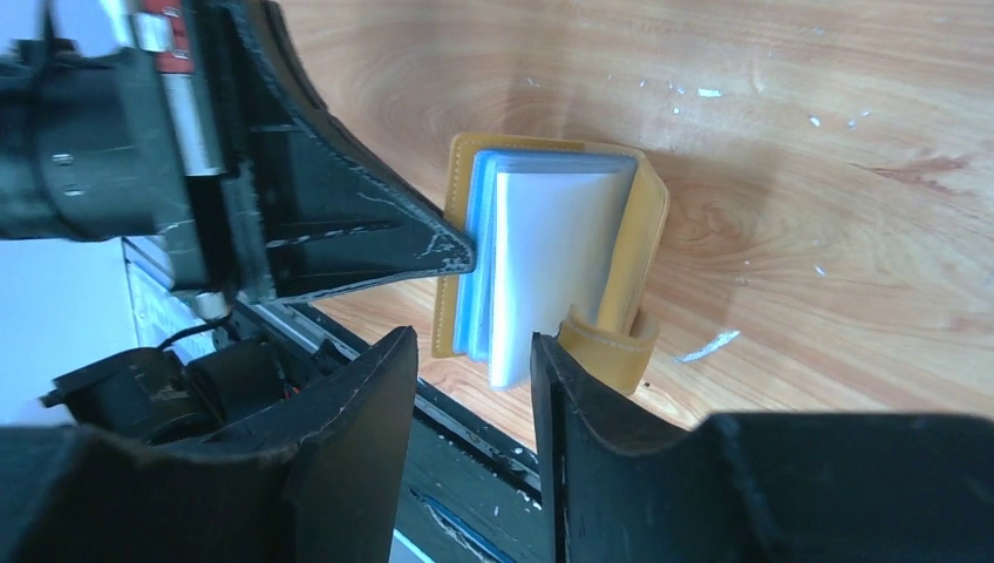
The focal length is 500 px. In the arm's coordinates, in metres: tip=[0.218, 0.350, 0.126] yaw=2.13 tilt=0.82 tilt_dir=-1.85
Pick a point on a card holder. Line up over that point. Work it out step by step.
Card holder: pixel (608, 340)
Where the gripper would land: (591, 273)
Error right in the picture ≈ 0.016 m
Error up in the picture ≈ -0.020 m
Picture right, in the arm's axes = (cos(yaw), sin(yaw)) = (cos(2.13), sin(2.13)) = (-0.531, 0.848)
Picture up, in the arm's axes = (-sin(yaw), cos(yaw)) = (-0.848, -0.531)
Move = error right × picture right + error up × picture up = 0.016 × (-0.531, 0.848) + (-0.020) × (-0.848, -0.531) = (0.008, 0.024) m
Target = tip + move = (0.218, 0.350) + (0.008, 0.024) = (0.226, 0.374) m
Distance to move = √(0.008² + 0.024²) = 0.025 m
Lined up to begin with (within 0.02 m)? 0.025 ≥ 0.02, so no
